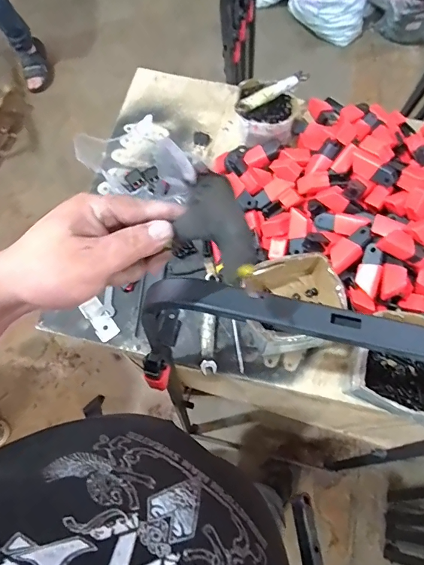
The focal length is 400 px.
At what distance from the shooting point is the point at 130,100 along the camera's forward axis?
0.89 meters

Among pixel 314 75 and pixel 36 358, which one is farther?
pixel 314 75

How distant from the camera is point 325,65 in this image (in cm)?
215.2

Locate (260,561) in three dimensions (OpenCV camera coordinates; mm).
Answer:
(37, 210, 301)

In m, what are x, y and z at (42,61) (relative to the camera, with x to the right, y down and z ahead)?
(-0.839, -1.098, 1.985)

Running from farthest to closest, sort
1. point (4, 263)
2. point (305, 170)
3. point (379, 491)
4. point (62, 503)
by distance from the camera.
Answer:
point (379, 491)
point (305, 170)
point (4, 263)
point (62, 503)

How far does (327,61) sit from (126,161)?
5.976ft

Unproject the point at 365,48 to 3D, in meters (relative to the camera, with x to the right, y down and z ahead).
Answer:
(0.855, -1.301, 2.226)

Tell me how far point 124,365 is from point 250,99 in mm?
1001

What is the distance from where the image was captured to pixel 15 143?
1.85 metres

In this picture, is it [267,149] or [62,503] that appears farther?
[267,149]

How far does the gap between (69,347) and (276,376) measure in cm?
99.7

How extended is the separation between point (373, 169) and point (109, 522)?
2.215ft

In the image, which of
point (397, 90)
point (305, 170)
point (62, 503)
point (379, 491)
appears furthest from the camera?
point (397, 90)

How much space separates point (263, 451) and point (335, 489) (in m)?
0.25

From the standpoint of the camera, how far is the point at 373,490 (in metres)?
1.34

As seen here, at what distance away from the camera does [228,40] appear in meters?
0.79

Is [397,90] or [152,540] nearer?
[152,540]

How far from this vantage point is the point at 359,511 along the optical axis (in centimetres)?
132.5

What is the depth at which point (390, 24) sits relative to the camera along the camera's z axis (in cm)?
212.4

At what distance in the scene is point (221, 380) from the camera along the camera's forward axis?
1364mm

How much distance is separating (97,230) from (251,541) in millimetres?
266

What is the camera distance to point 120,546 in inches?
9.63
